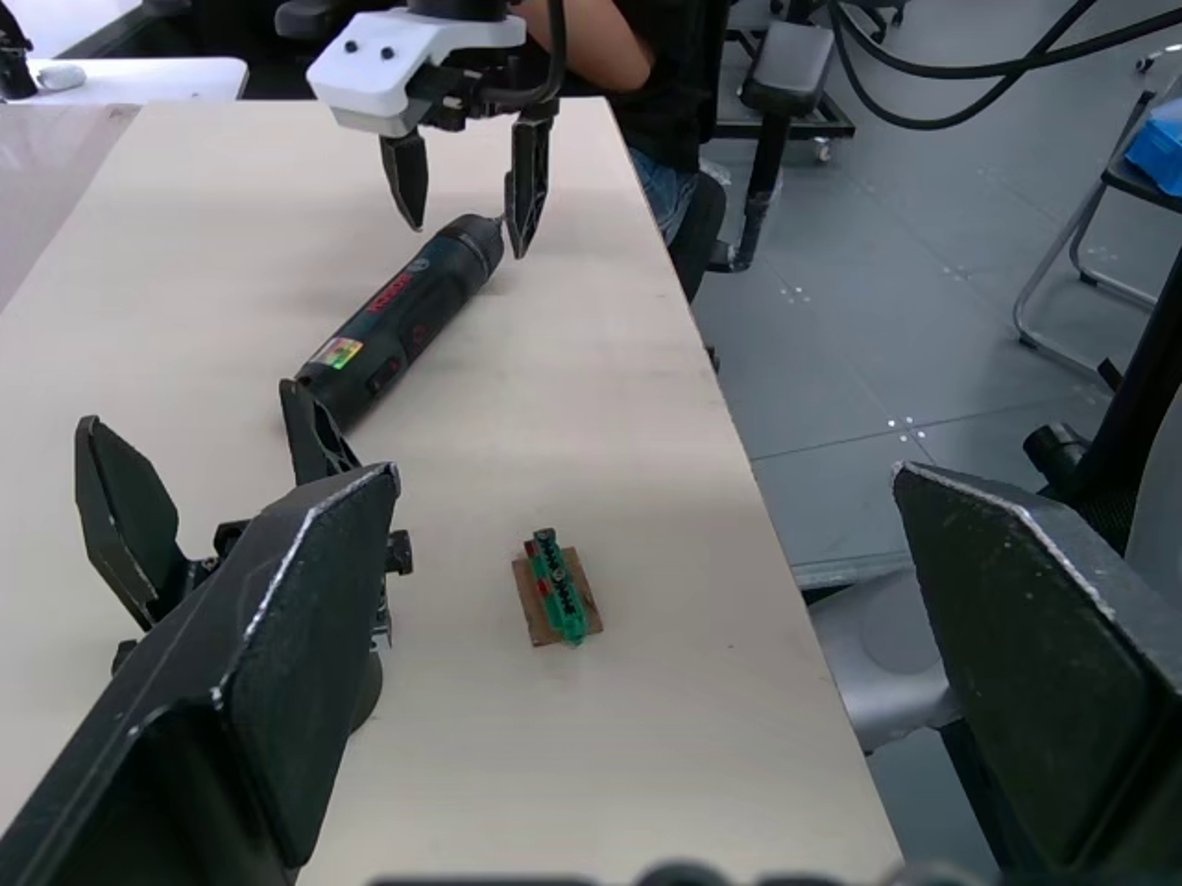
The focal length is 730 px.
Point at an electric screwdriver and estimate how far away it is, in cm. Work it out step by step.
Location: (372, 351)
Opposite edges: (382, 286), (433, 337)
Span in the image = sqrt((433 - 382)**2 + (337 - 286)**2) = 72 px
True span ~ 3.7 cm
Depth = focal length * true span / span in the image = 730 * 3.7 / 72 = 37.5 cm
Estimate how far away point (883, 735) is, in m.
0.42
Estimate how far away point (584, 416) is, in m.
0.36
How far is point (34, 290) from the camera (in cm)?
42.5
